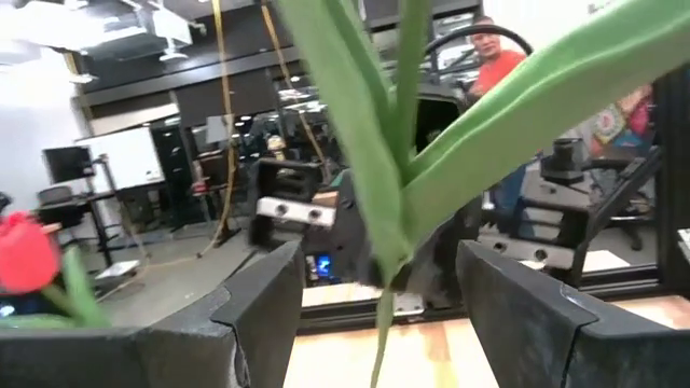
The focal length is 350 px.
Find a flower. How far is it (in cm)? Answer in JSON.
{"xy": [29, 267], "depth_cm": 22.3}
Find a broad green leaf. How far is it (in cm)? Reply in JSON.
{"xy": [92, 318], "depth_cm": 25.5}
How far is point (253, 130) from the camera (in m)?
4.83
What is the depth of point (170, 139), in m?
4.80
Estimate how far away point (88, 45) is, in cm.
415.5
